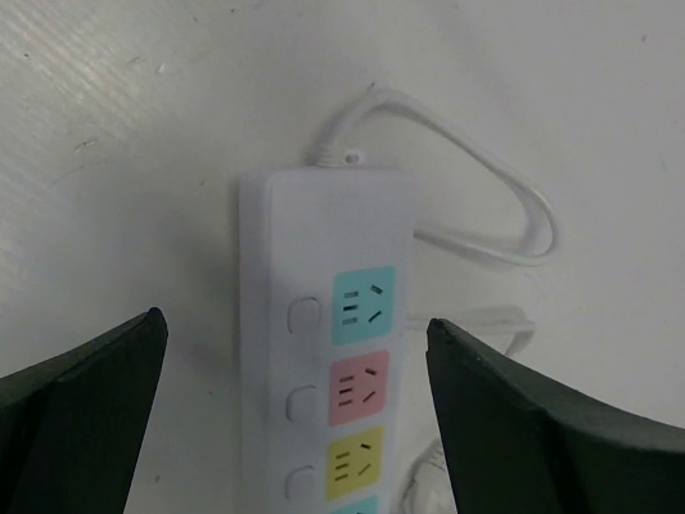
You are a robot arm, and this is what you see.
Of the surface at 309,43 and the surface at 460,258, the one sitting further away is the surface at 460,258.
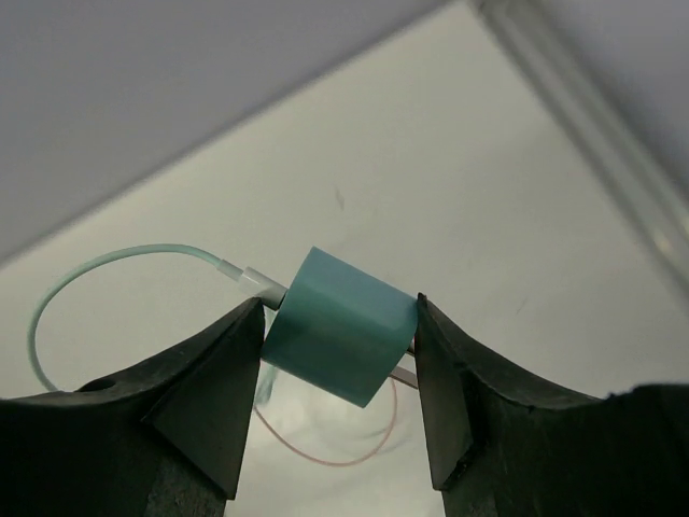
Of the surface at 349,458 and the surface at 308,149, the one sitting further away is the surface at 308,149.
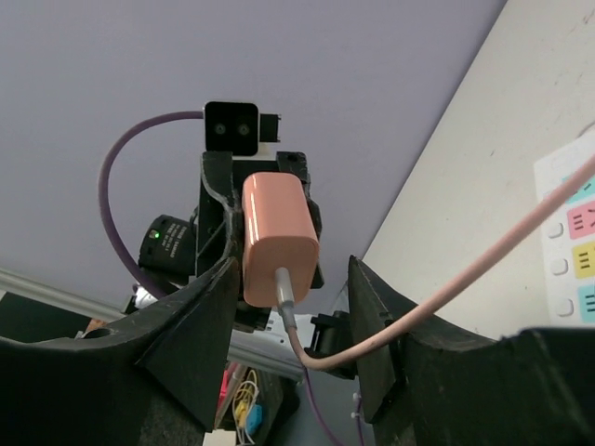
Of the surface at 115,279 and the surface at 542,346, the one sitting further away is the surface at 115,279.
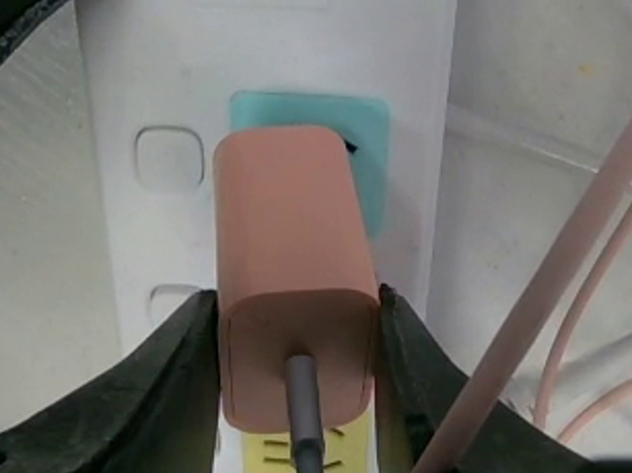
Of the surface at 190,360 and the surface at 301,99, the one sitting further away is the surface at 301,99.
